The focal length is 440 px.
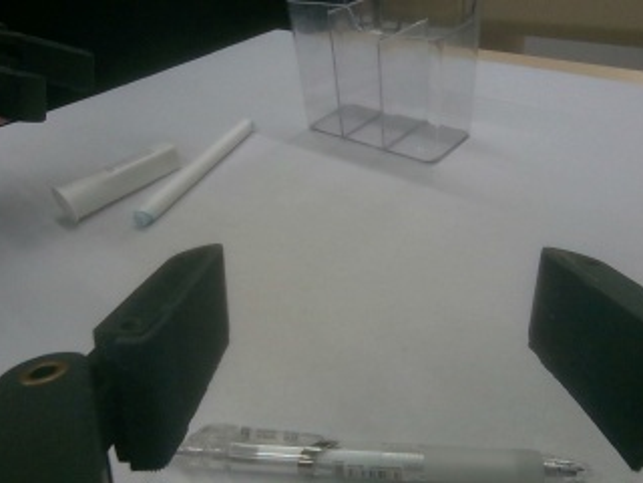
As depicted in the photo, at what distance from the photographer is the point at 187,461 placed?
0.552 feet

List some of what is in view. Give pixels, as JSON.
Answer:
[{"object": "clear plastic pen", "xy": [366, 463]}]

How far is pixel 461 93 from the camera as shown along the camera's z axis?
30.1cm

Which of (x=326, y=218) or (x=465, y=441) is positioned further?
(x=326, y=218)

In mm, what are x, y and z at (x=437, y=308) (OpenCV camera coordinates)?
(57, 33, 211)

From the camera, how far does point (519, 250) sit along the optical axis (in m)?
0.23

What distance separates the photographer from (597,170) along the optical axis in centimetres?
28.3

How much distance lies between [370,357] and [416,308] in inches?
1.41

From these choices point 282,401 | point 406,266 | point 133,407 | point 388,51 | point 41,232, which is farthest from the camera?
point 41,232

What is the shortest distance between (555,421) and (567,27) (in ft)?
5.75

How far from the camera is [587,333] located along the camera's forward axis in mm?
80

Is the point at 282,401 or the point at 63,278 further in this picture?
the point at 63,278

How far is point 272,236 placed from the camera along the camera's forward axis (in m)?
0.27

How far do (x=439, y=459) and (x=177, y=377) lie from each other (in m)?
0.12

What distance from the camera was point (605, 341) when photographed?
74 mm

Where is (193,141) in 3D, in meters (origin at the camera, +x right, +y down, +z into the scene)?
(-0.112, -0.088, 0.391)

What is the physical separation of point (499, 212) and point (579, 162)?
84mm

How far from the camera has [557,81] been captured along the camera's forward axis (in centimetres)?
40.1
